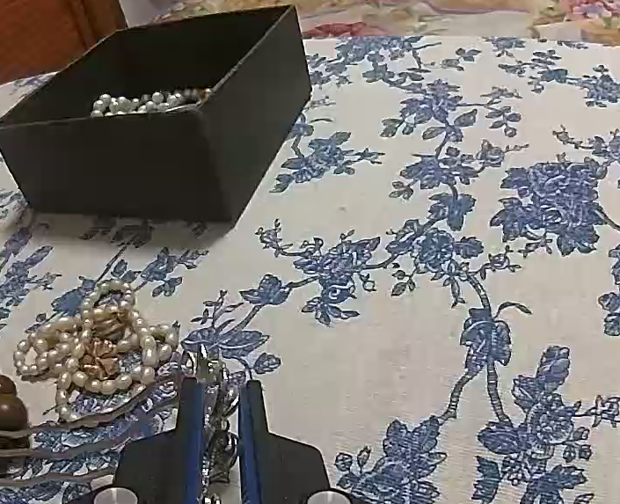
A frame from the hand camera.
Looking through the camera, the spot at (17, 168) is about 25 cm away.
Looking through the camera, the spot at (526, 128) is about 26 cm away.
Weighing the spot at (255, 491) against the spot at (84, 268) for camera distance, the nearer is the spot at (255, 491).
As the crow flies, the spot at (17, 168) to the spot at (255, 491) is 23 cm.
